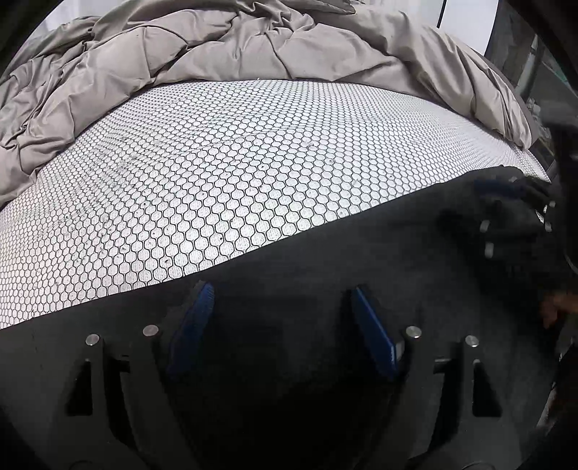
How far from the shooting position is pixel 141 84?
0.292 m

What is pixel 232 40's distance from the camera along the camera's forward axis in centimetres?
31.8

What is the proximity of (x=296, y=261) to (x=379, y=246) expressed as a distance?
2.56 inches

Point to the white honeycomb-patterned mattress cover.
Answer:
[224,163]

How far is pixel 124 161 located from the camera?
0.634 feet

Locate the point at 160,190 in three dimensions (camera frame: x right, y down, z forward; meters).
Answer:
(-0.103, -0.032, 0.169)

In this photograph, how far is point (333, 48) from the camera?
33.0 cm

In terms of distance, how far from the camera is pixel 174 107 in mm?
263

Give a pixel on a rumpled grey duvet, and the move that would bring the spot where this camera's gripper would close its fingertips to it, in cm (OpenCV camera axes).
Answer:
(217,47), offset (-12.4, -38.7, 18.4)

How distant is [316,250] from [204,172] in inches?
4.60

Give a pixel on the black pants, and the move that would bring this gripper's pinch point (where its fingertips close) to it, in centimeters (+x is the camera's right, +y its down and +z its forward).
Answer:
(325, 260), offset (3.0, -1.3, 1.6)

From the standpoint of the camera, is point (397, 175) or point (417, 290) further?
point (397, 175)

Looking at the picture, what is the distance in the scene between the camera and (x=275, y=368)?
108 millimetres

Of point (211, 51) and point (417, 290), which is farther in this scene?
point (211, 51)

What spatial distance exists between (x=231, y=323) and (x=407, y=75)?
21.39 inches

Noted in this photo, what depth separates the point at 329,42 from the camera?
33.0 centimetres

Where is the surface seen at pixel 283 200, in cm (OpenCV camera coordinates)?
(0.2, -2.1, 17.0)

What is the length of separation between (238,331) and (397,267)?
116mm

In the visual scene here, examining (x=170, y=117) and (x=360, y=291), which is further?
(x=170, y=117)

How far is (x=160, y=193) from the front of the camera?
167 millimetres
